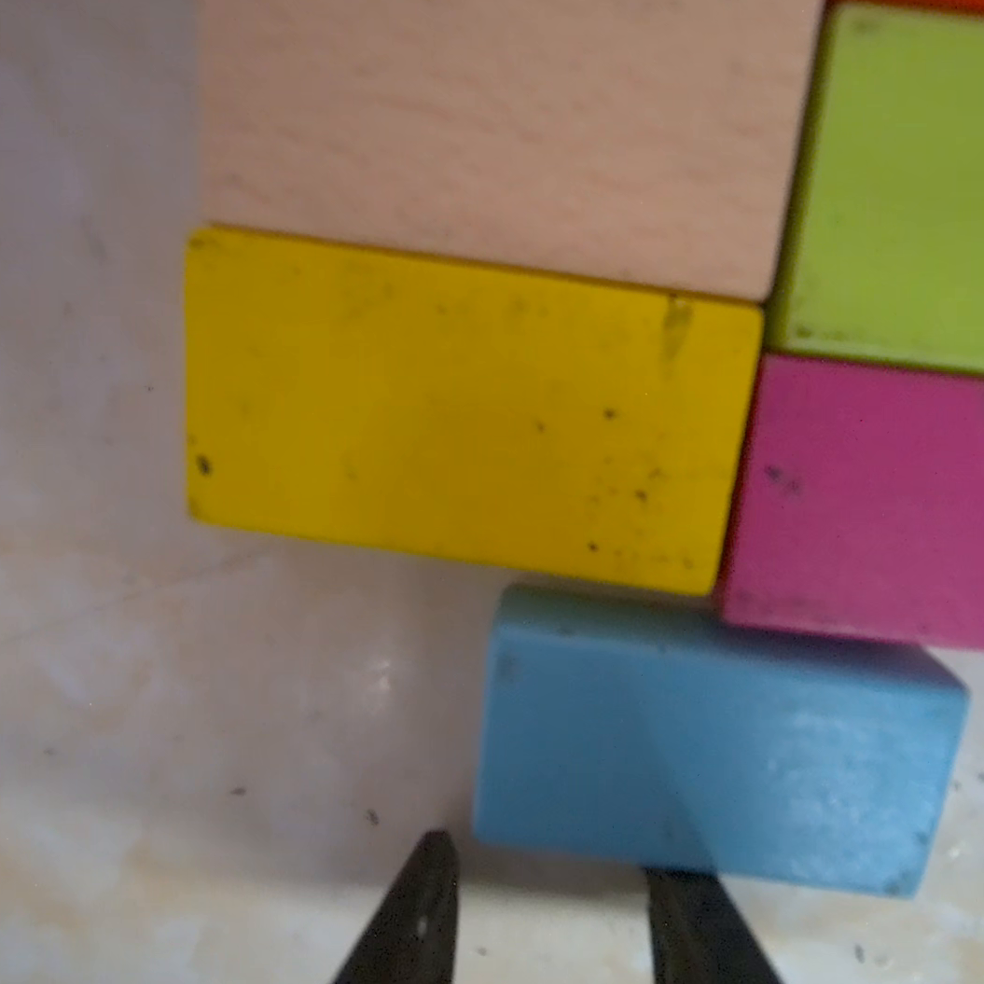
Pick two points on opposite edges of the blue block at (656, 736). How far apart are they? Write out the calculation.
Real span ≈ 5.7 cm
Edges: (486, 711), (948, 779)
Span in the image = √((948 − 486)² + (779 − 711)²) = 467 px
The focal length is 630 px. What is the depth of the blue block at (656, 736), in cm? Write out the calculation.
Distance from the camera = focal length × real span / span in the image = 630 × 5.7 / 467 = 7.7 cm
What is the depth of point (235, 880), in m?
0.100
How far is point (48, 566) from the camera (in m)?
0.089
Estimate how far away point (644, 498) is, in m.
0.069
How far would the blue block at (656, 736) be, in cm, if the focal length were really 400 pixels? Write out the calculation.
Distance from the camera = focal length × real span / span in the image = 400 × 5.7 / 467 = 4.9 cm
